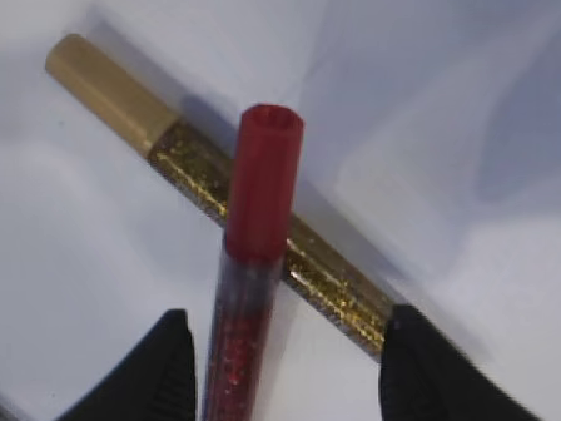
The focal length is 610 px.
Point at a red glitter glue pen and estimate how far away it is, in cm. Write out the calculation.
Position in the image: (246, 293)
Opposite edges: (215, 297), (273, 305)
Size in pixels = sqrt((273 - 215)**2 + (305 - 297)**2) = 59 px
True size ~ 1.4 cm
Depth = focal length * true size / size in pixels = 610 * 1.4 / 59 = 14.5 cm
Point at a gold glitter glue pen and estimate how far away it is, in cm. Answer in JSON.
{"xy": [213, 174], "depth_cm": 14.5}
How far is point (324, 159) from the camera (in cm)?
14.8
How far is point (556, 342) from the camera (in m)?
0.15
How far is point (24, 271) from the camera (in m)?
0.19
